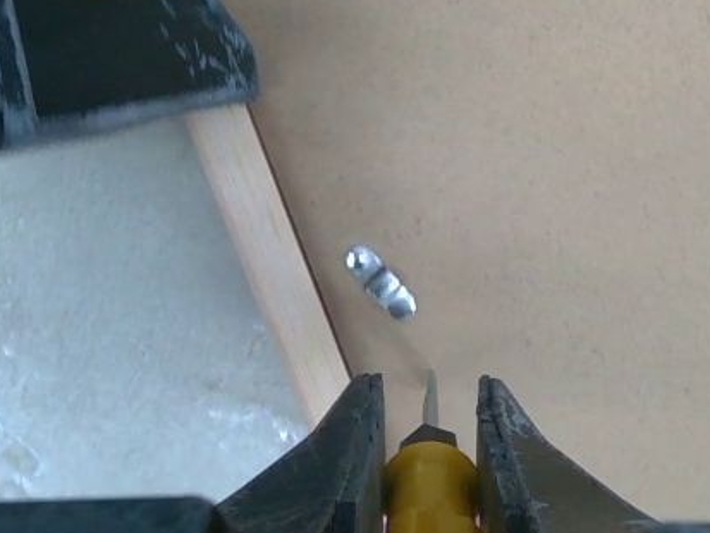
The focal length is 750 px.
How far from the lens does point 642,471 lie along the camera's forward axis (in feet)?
0.687

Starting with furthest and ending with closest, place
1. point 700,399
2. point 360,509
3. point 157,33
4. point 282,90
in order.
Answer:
point 700,399
point 282,90
point 157,33
point 360,509

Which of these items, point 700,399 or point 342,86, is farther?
point 700,399

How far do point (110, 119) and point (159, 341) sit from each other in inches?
3.50

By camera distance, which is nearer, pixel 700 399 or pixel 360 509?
pixel 360 509

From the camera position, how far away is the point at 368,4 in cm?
18.2

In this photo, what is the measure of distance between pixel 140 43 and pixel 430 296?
0.309 ft

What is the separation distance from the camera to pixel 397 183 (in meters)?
0.190

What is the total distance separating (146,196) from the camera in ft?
0.645

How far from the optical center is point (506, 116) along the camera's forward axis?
188 mm

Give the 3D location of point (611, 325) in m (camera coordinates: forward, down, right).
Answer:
(0.200, 0.017, 0.071)

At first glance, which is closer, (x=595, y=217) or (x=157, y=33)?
(x=157, y=33)

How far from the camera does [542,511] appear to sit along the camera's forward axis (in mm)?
78

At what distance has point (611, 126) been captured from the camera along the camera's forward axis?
0.190 meters

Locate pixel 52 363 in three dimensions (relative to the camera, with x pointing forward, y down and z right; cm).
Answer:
(20.3, 2.5, -7.7)

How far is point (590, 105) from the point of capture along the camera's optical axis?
0.189 meters

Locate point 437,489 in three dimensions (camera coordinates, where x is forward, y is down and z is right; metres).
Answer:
(0.088, 0.026, 0.010)

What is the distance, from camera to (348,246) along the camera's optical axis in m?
0.193

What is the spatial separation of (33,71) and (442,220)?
10.5cm

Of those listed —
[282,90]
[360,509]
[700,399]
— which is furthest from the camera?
[700,399]

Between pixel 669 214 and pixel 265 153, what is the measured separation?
0.356 ft

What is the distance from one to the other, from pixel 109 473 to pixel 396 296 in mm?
92

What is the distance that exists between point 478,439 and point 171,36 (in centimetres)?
9.9
